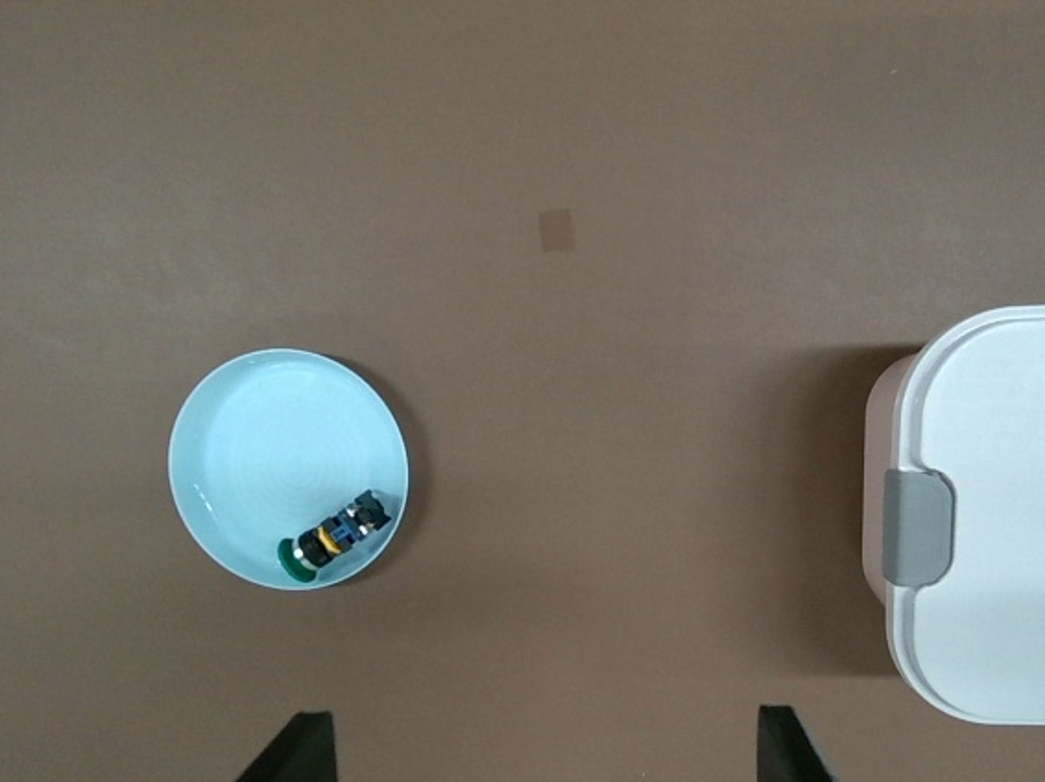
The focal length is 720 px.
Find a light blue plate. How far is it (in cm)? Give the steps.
Location: (281, 438)
Opposite edges: (168, 469), (407, 469)
Apparent span = 407 - 168 = 239 px
Physical span: about 18.3 cm
Distance from the camera = focal length * physical span / apparent span = 720 * 18.3 / 239 = 55.1 cm
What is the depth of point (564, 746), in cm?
58.0
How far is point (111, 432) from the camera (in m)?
0.560
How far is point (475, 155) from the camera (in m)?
0.524
